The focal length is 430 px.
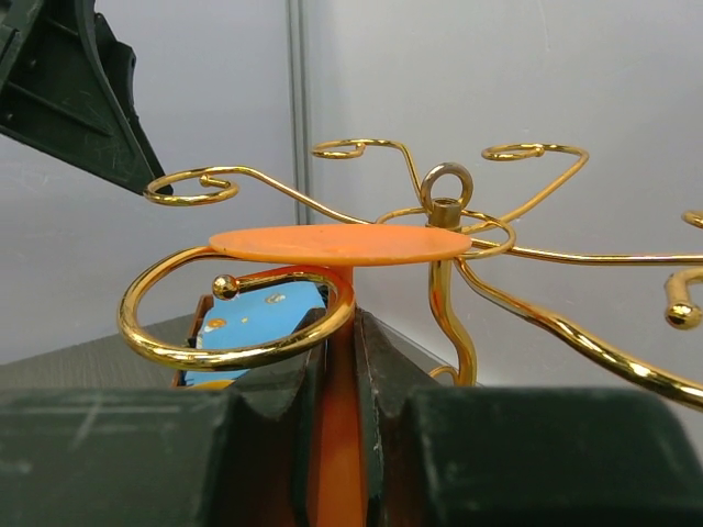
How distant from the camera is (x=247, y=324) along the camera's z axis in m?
0.60

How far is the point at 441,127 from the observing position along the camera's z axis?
1.871 feet

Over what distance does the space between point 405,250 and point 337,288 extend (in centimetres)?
2.0

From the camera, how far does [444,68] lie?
54.4cm

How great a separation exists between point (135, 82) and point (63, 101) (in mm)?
522

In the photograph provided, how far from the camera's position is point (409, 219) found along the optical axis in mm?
659

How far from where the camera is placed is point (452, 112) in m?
0.55

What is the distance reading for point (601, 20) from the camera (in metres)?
0.39

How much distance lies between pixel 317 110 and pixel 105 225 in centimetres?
42.0

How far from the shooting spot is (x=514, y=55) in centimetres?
46.4

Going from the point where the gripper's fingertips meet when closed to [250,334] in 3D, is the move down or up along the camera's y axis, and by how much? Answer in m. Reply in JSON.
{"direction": "down", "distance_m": 0.070}

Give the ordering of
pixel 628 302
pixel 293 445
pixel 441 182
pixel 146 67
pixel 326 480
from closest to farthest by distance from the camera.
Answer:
pixel 293 445 < pixel 326 480 < pixel 628 302 < pixel 441 182 < pixel 146 67

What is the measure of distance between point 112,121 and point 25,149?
52.2cm

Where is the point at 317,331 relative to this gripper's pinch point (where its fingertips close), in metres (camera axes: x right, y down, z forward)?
(-0.004, -0.004, -0.053)

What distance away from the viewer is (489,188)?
20.81 inches

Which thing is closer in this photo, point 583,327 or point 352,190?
point 583,327

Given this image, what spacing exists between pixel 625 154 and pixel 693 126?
0.175ft

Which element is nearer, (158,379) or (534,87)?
(534,87)

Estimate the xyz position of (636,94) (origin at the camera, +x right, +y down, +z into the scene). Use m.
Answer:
(0.258, -0.154, 0.378)

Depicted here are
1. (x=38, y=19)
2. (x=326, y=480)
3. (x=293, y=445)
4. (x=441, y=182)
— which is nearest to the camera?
(x=293, y=445)

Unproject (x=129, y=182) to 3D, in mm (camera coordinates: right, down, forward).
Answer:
(-122, -48, 242)

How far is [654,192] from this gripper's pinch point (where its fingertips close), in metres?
0.37

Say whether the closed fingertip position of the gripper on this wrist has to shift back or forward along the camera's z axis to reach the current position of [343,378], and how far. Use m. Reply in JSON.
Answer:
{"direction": "back", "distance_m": 0.039}

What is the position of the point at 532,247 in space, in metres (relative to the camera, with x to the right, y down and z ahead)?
(0.215, -0.024, 0.496)

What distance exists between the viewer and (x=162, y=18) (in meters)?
0.67

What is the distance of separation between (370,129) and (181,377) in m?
0.46

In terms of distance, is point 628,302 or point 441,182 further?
point 441,182
